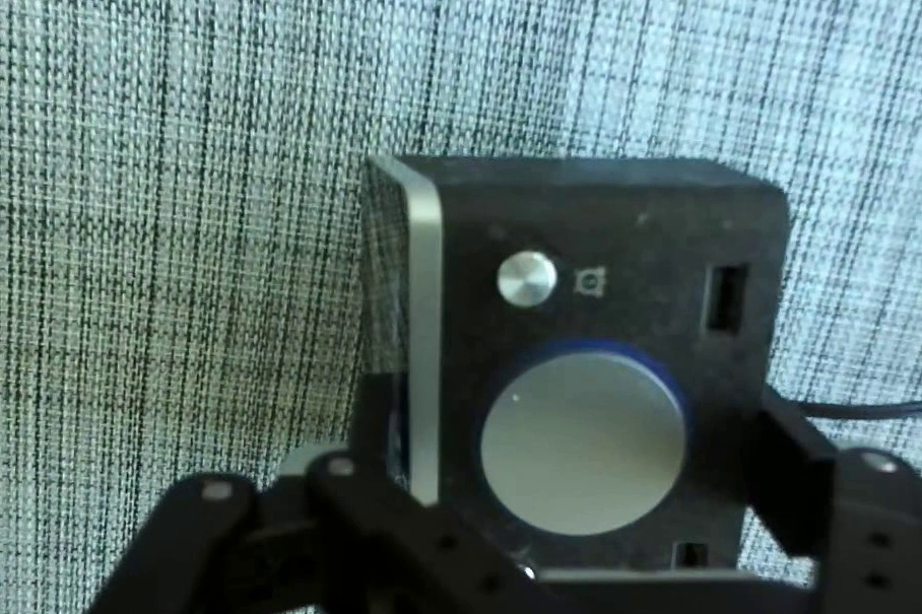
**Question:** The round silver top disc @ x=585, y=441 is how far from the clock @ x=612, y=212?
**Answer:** Roughly 4.4cm.

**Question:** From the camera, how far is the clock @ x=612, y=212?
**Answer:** Roughly 13.3cm.

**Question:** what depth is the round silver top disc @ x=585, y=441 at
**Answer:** Roughly 14.3cm.

